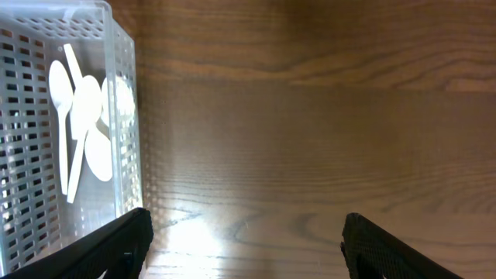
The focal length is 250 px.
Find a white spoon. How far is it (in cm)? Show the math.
Position in the image: (87, 104)
Opposite edges: (67, 199), (93, 77)
Size in the image = sqrt((93 - 67)**2 + (199 - 77)**2) = 125 px
Real size ~ 16.2 cm
Depth = focal length * real size / size in the image = 250 * 16.2 / 125 = 32.4 cm
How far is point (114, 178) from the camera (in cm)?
24.4
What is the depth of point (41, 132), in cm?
30.0
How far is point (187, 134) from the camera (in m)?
0.335
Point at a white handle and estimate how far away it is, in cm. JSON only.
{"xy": [80, 146], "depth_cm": 31.6}
